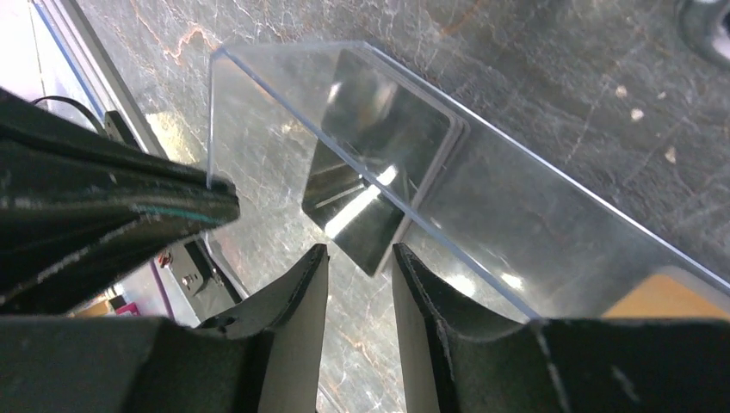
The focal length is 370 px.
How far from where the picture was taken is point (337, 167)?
18.3cm

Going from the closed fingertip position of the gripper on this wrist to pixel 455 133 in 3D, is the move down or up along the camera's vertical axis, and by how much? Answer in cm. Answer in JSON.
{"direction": "up", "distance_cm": 4.4}

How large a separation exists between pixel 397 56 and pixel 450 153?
0.137ft

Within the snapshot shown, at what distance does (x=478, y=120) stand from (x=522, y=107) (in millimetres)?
15

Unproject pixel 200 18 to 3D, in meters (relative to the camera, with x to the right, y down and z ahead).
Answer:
(-0.096, -0.112, 0.218)

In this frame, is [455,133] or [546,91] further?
[455,133]

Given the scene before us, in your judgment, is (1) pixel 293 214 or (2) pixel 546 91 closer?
(2) pixel 546 91

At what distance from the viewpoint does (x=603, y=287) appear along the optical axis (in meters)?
0.12

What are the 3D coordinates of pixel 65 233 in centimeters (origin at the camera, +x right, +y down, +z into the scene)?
(-8.8, 0.8, 10.9)

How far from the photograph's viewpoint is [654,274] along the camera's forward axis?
0.11m

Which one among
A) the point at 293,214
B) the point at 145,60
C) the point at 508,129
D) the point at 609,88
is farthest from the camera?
the point at 145,60

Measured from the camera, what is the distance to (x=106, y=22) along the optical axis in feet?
1.04

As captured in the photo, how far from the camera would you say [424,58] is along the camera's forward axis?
0.13 meters

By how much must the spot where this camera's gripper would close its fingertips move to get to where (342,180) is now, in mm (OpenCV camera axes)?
(-9, -31, 34)

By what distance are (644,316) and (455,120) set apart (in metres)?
0.09

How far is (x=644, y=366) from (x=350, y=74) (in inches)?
5.75

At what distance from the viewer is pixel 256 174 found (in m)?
0.24

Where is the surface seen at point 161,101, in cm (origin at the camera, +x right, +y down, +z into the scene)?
(-16.3, -8.6, 29.8)

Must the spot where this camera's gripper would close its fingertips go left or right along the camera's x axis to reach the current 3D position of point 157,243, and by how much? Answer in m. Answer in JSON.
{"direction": "left", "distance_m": 0.074}

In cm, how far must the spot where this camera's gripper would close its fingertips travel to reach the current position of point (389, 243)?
3.0

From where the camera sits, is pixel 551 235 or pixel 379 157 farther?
pixel 379 157

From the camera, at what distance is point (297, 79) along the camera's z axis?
181mm

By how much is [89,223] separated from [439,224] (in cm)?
12.1

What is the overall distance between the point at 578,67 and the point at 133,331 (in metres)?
0.12

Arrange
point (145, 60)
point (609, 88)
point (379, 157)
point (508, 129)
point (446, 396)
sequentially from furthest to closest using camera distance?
point (145, 60)
point (379, 157)
point (508, 129)
point (609, 88)
point (446, 396)

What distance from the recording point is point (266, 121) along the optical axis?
210 millimetres

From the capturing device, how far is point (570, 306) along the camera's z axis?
12.8 centimetres
